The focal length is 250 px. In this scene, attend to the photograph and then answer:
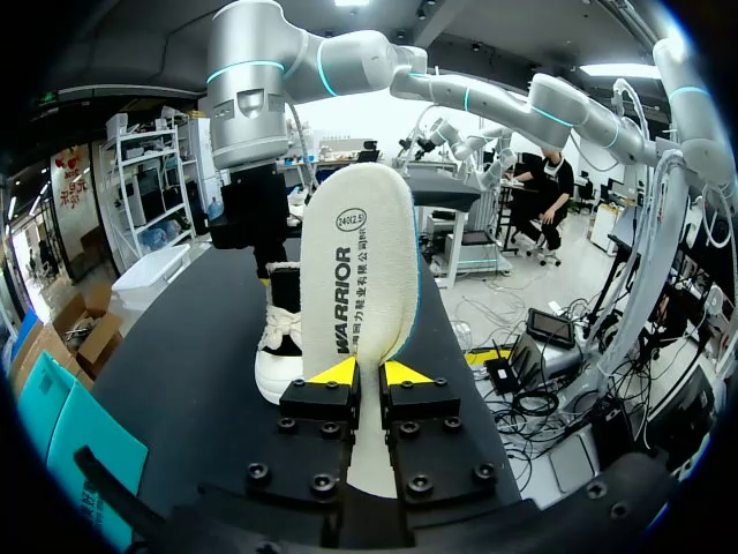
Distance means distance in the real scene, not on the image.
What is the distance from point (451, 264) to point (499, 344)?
0.706m

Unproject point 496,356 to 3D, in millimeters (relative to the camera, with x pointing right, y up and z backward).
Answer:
(678, -460, -1142)

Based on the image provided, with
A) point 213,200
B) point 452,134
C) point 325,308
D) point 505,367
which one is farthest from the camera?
point 213,200

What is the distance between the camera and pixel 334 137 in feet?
13.976

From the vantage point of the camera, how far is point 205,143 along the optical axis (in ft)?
9.444

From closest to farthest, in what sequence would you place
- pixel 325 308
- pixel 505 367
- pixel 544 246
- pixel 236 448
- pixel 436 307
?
1. pixel 325 308
2. pixel 236 448
3. pixel 436 307
4. pixel 505 367
5. pixel 544 246

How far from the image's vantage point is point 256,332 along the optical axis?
374mm

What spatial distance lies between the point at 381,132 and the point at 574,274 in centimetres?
398.8

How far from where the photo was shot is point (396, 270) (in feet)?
0.410

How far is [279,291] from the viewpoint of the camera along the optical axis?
29.9 centimetres

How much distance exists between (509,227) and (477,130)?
4.498 feet

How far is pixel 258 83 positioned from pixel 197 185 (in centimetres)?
400.5

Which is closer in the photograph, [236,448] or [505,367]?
[236,448]

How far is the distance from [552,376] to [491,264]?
1205 millimetres

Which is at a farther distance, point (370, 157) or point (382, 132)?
point (382, 132)

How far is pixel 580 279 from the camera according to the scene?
1.877 metres

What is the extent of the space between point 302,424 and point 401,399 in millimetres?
38

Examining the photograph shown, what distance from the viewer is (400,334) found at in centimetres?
12.0

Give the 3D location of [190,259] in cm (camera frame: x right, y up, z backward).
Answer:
(-218.2, 14.7, -236.3)

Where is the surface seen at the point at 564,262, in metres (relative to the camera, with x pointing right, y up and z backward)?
(2.246, 0.101, -2.184)

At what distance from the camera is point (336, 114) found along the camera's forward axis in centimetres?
402.0

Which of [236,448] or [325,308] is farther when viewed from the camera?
[236,448]

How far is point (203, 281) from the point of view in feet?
1.714
